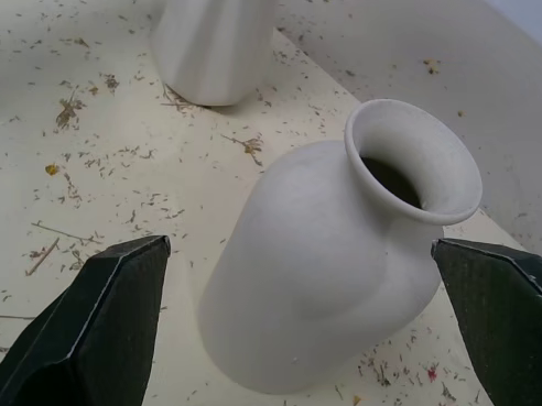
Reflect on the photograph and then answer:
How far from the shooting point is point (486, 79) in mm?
470

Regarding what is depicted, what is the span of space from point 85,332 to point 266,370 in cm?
12.7

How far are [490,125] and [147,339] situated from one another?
1.376ft

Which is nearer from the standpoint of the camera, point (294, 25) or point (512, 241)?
point (512, 241)

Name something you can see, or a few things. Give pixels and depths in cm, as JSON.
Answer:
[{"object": "shorter white vase", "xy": [333, 262], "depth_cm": 12.7}]

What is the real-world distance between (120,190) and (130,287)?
0.174 metres

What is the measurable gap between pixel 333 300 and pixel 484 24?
0.556 meters

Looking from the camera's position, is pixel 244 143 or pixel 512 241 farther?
pixel 512 241

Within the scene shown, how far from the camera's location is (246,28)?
25.8cm

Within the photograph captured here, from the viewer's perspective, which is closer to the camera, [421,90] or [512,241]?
[512,241]

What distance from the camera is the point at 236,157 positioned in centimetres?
28.5

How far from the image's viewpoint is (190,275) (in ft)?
0.745

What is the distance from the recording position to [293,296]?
13.9cm

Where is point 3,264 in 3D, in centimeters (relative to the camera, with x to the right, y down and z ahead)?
(-12.2, 2.8, 19.8)

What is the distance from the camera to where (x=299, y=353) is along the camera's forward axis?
0.155m

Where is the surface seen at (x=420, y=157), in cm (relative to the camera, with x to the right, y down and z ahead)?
(4.7, -1.4, 13.8)

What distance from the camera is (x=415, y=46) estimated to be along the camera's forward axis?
458mm

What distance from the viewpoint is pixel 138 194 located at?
244 millimetres
